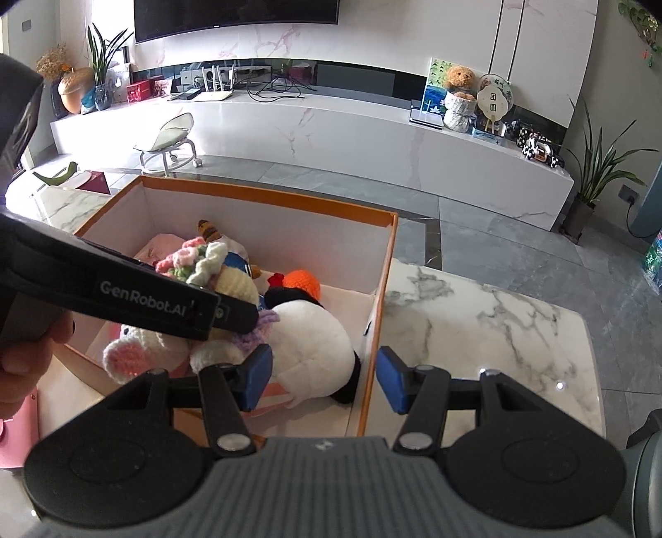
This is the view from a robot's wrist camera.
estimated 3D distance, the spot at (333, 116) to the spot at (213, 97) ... 0.620 metres.
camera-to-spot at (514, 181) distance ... 1.140 metres.
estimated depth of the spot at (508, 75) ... 1.008 metres.
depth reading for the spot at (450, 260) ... 1.021 metres.
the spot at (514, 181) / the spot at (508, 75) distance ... 0.522 metres.
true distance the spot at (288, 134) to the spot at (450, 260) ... 0.887 metres.
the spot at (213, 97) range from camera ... 1.264 metres.
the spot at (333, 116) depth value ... 1.189 metres.
